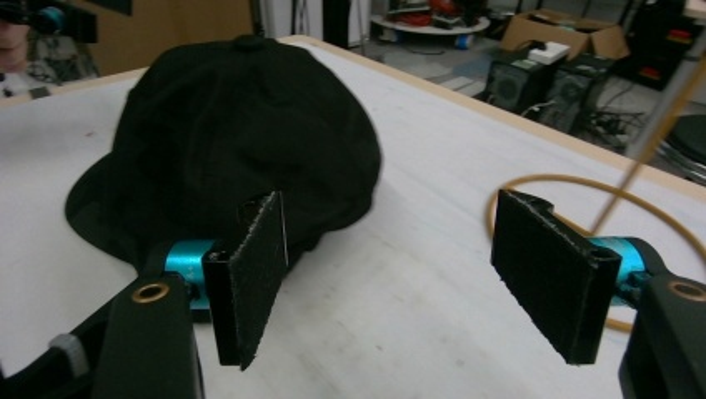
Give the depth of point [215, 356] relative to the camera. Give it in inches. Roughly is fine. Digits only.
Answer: 8
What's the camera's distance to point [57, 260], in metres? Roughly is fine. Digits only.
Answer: 0.25
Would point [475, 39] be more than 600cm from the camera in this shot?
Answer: No
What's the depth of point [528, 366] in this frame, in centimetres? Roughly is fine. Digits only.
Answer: 20
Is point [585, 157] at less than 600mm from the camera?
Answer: Yes
